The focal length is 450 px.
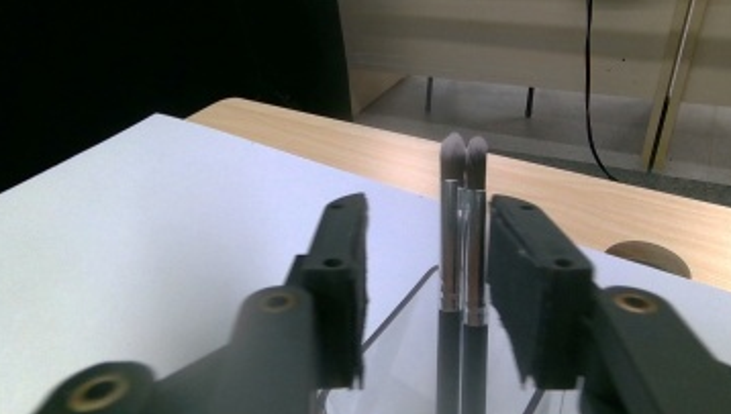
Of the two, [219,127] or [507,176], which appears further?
[219,127]

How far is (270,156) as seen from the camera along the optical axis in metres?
0.422

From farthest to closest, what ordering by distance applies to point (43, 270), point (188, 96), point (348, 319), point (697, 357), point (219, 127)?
1. point (188, 96)
2. point (219, 127)
3. point (43, 270)
4. point (348, 319)
5. point (697, 357)

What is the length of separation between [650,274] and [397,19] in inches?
55.41

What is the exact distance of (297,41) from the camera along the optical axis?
3.782 feet

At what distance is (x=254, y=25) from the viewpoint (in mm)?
1033

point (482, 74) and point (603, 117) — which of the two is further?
point (603, 117)

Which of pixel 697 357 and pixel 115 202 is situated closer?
pixel 697 357

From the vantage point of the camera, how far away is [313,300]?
75 mm

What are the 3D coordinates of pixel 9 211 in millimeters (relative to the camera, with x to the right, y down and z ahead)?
(-333, 4, 431)

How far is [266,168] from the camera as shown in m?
0.408

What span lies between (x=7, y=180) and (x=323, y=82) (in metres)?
0.773

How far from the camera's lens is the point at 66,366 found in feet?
0.881

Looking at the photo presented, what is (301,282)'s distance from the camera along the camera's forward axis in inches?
3.03

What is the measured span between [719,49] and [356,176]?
3.755 ft

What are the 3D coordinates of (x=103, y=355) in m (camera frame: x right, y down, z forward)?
(-0.155, 0.088, 0.270)

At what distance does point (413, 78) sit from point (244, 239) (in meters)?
1.963

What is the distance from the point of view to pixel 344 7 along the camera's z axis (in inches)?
61.97

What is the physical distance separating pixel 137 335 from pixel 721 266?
36.1cm

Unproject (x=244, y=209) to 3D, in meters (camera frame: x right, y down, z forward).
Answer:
(-0.097, 0.002, 0.362)

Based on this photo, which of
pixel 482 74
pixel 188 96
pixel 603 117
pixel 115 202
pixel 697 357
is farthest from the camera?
pixel 603 117

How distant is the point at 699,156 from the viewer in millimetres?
1324

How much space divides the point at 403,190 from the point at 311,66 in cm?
96.8
